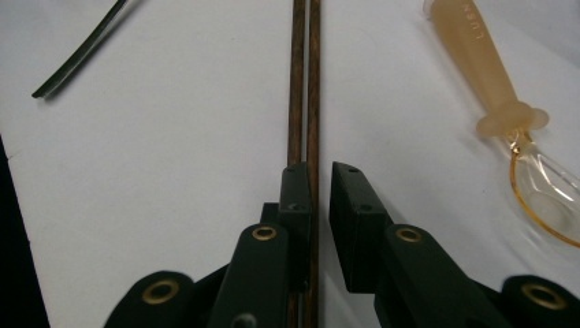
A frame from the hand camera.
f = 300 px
Question: So is the brown chopsticks at (313, 84) further from the camera than 30 centimeters, would you say?
Answer: No

Question: The surface at (140, 242) from the brown chopsticks at (313, 84), distance? Report lengths in cm.
Answer: Approx. 10.3 centimeters

Question: How far is the surface at (205, 110) to the surface at (571, 192)? Report lengths in cm.
Answer: Approx. 15.5 centimeters

Question: How far is the surface at (571, 192) from where the picture was taken? Report lengths in cm.
Answer: Approx. 11.0 centimeters

Question: What distance is the surface at (140, 242) from the camera at? Report lengths in cm.
Answer: Approx. 12.1 centimeters

Question: Measure how far the surface at (256, 182) and the surface at (101, 268) are from each other. Report lengths in cm.
Answer: Approx. 7.0 centimeters

Question: Checking: how far is the surface at (479, 256) from my camera right now? Report lengths in cm.
Answer: Approx. 10.5 centimeters

